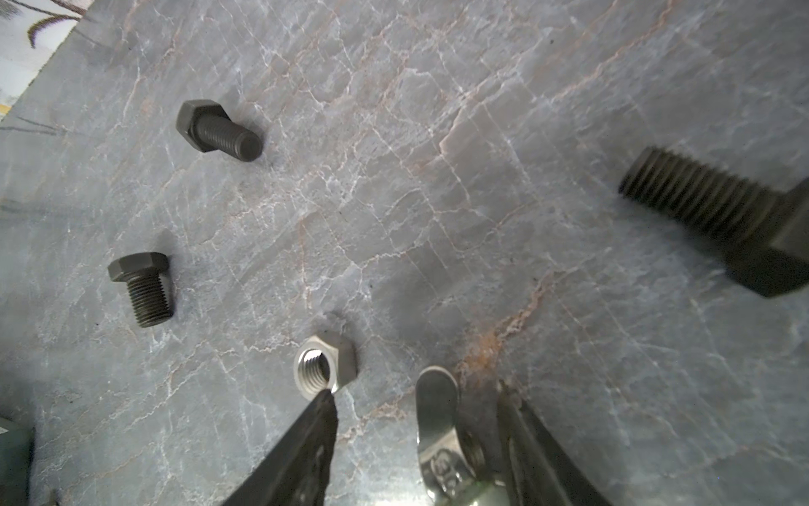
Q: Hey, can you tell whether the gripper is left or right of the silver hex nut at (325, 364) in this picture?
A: right
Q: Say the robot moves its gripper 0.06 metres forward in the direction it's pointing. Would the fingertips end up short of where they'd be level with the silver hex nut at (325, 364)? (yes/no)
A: no
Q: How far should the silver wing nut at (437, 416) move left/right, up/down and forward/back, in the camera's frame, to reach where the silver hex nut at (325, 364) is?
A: left by 0.047 metres, up by 0.006 metres, forward by 0.026 metres
